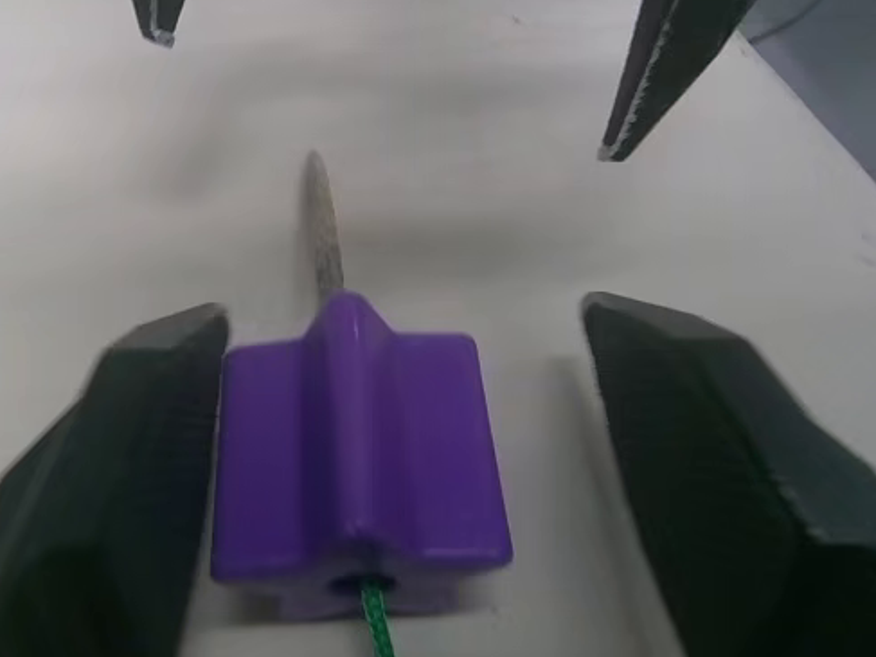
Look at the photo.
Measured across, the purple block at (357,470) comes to three centimetres.
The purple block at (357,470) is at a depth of seven centimetres.
